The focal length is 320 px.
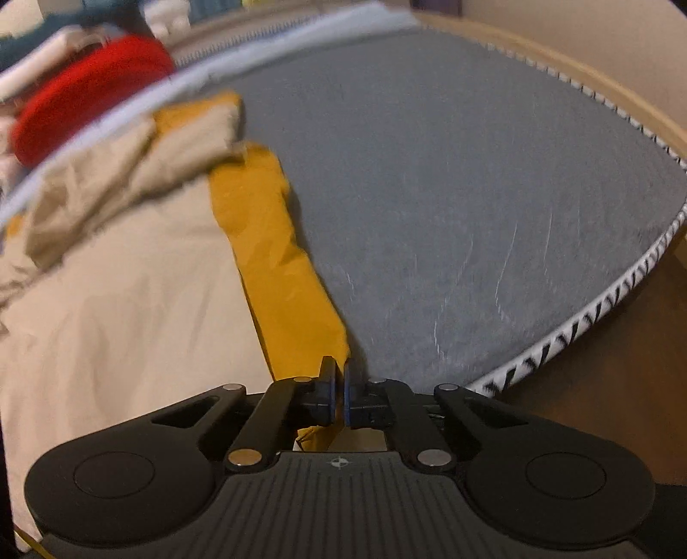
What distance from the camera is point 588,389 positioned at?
17.0 centimetres

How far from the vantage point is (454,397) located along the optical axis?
84 millimetres

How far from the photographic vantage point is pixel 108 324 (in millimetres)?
201

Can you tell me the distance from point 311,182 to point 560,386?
26.1 cm

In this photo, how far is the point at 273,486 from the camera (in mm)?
49

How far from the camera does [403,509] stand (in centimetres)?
4.3

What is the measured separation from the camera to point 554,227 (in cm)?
21.5

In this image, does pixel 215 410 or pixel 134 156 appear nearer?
pixel 215 410

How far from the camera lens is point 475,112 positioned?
0.326 m

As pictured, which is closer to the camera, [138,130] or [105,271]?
[105,271]

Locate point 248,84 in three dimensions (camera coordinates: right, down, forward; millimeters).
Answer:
(-190, -419, 543)

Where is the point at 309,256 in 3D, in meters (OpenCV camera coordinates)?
(-0.022, -0.024, 0.228)

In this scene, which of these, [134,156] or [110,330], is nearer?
[110,330]

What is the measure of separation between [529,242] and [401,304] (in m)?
0.112

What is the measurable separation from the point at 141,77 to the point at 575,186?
984 mm

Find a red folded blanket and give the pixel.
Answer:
(86,102)

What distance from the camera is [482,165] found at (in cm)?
26.2

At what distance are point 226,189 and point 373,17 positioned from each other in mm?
837
